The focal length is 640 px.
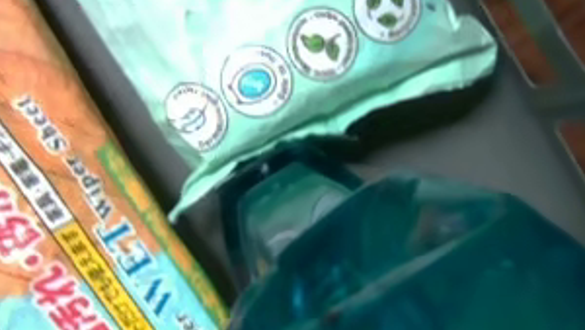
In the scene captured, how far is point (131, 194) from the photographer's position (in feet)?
0.494

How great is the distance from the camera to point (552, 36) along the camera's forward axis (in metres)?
0.139

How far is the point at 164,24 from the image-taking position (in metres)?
0.147

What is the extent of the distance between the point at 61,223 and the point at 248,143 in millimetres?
43

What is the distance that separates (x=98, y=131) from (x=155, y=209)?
0.021 m

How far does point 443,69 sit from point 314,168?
0.040 meters

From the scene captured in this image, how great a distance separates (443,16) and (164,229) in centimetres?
8.2

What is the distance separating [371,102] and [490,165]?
40 mm

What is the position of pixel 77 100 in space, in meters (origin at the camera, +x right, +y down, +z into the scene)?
(-0.047, -0.014, 0.151)

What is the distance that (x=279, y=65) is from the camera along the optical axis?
0.146m

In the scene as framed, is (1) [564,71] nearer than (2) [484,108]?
Yes

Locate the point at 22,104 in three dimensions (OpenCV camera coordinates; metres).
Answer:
(-0.056, -0.012, 0.146)

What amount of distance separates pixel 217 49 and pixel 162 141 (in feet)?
0.091

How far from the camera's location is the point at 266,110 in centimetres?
14.7

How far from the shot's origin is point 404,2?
14.6 cm

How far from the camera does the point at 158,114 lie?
152mm

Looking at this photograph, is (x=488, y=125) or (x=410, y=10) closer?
(x=410, y=10)

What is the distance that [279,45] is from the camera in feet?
0.478

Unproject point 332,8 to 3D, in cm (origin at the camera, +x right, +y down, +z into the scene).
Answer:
(0.9, -3.4, 14.5)

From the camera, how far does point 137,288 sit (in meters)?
0.146

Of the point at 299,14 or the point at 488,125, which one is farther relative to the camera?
the point at 488,125
